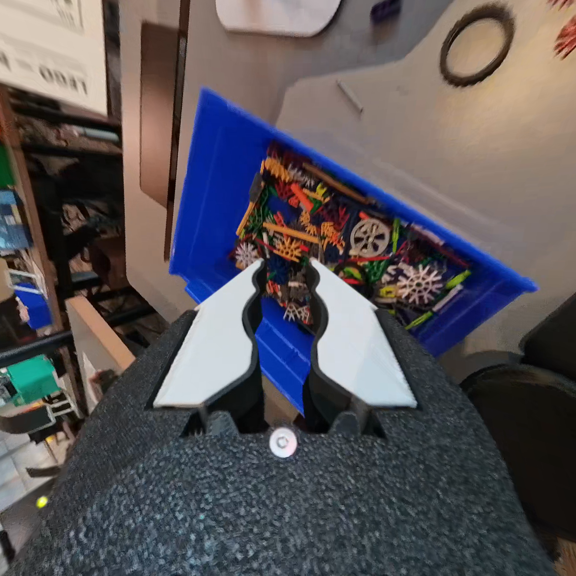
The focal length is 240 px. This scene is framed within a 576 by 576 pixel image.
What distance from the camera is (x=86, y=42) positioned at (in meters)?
0.153

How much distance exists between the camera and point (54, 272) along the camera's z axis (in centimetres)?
159.2

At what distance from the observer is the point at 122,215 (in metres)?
2.024

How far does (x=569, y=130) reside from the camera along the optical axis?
0.166m

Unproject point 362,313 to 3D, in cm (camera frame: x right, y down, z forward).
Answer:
(2.9, 1.0, 9.3)

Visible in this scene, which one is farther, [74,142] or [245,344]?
[74,142]

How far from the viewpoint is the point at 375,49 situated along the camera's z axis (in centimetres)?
21.4

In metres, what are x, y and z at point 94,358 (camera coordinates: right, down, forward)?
(-0.440, 0.160, 0.550)

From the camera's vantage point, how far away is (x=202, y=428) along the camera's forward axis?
63 mm

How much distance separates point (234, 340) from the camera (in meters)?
0.081

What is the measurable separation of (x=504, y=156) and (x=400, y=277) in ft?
0.392

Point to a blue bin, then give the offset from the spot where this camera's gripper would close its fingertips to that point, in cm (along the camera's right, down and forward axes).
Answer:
(218,187), offset (-8.1, -10.2, 12.9)

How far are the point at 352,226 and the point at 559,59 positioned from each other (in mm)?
170

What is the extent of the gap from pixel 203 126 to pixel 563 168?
0.945ft

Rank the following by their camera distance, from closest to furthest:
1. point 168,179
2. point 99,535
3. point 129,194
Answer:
1. point 99,535
2. point 168,179
3. point 129,194

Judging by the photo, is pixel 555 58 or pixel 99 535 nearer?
pixel 99 535

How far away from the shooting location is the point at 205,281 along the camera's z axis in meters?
0.328

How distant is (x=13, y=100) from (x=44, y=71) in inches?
67.53
